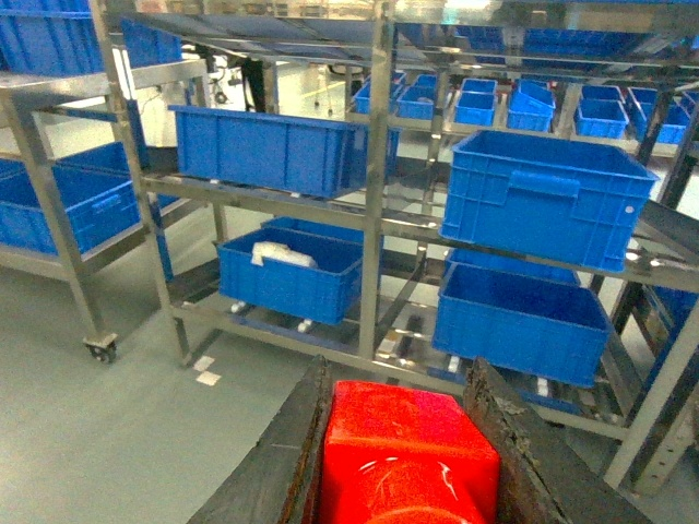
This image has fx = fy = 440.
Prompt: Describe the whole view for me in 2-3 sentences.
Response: Metal racks hold many blue plastic crates on several levels, with more racks visible behind them. One low crate on the left has something whitish in it. In the foreground, a shiny red object sits between two dark gripper fingers.

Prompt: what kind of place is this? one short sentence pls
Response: It looks like a storage area with metal shelving racks on a plain grey floor.

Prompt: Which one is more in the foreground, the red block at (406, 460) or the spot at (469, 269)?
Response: The red block at (406, 460).

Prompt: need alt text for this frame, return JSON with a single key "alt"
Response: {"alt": "Gripper view of a shiny red object in front of metal racks filled with blue plastic crates"}

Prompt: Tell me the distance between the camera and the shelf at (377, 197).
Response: 0.942 meters.

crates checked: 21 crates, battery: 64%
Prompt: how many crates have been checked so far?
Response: 21 crates

